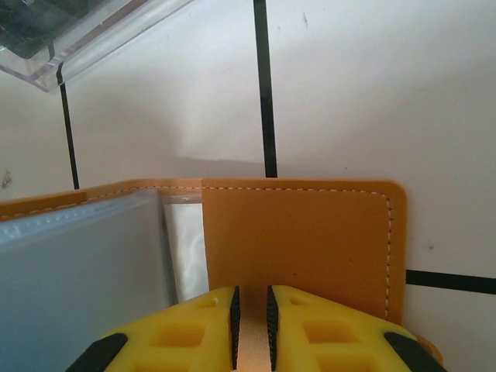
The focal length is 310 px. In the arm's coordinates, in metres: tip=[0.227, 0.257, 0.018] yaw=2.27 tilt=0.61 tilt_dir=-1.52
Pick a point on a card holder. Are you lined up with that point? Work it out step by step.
Card holder: at (302, 240)
Spot straight below the gripper: (262, 294)
Gap right in the image ≈ 0.013 m
Gap up in the image ≈ 0.019 m
Image right, in the arm's axes = (cos(yaw), sin(yaw)) = (cos(2.27), sin(2.27)) = (-0.644, 0.765)
Image up, in the arm's axes = (-sin(yaw), cos(yaw)) = (-0.765, -0.644)
Move = gap right × image right + gap up × image up = 0.013 × (-0.644, 0.765) + 0.019 × (-0.765, -0.644) = (-0.023, -0.002) m
Target = tip + move = (0.227, 0.257) + (-0.023, -0.002) = (0.204, 0.255) m
Distance to move = √((-0.023)² + (-0.002)²) = 0.023 m
Lined up (within 0.02 m)? 0.023 ≥ 0.02, so no
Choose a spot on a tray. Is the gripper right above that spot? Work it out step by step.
Tray: at (46, 46)
Spot straight below the gripper: (262, 294)
Gap right in the image ≈ -0.098 m
Gap up in the image ≈ 0.093 m
Image right, in the arm's axes = (cos(yaw), sin(yaw)) = (cos(2.27), sin(2.27)) = (-0.644, 0.765)
Image up, in the arm's axes = (-sin(yaw), cos(yaw)) = (-0.765, -0.644)
Move = gap right × image right + gap up × image up = -0.098 × (-0.644, 0.765) + 0.093 × (-0.765, -0.644) = (-0.008, -0.135) m
Target = tip + move = (0.227, 0.257) + (-0.008, -0.135) = (0.219, 0.122) m
Distance to move = √((-0.008)² + (-0.135)²) = 0.135 m
Lined up (within 0.02 m)? 0.135 ≥ 0.02, so no
